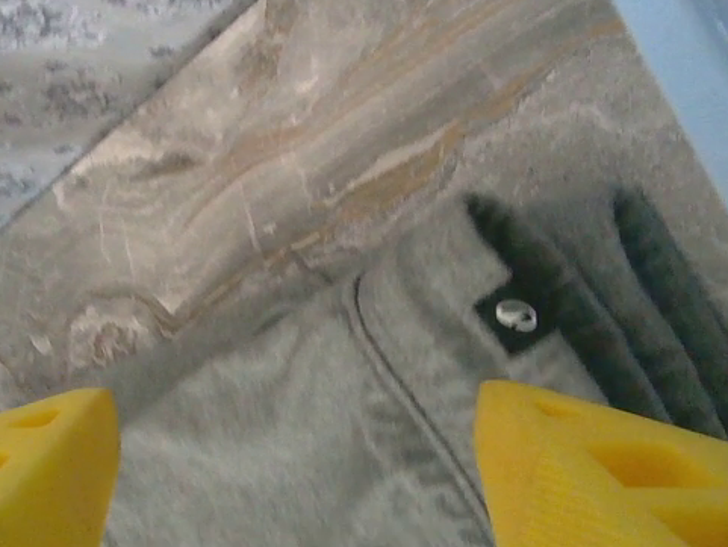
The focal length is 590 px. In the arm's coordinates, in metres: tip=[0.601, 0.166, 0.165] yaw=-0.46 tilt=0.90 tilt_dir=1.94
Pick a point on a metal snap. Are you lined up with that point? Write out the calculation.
Metal snap: pixel (513, 314)
Going straight down, the gripper lands at: (505, 352)
Offset right in the picture ≈ 0.003 m
Offset up in the picture ≈ 0.010 m
Picture right, in the arm's axes = (cos(yaw), sin(yaw)) = (cos(-0.46), sin(-0.46)) = (0.896, -0.444)
Picture up, in the arm's axes = (-sin(yaw), cos(yaw)) = (0.444, 0.896)
Move = offset right × picture right + offset up × picture up = 0.003 × (0.896, -0.444) + 0.010 × (0.444, 0.896) = (0.007, 0.008) m
Goal = tip + move = (0.601, 0.166) + (0.007, 0.008) = (0.608, 0.174) m
Length of the move = √(0.007² + 0.008²) = 0.011 m
Lined up (within 0.02 m)? 0.011 < 0.02, so yes
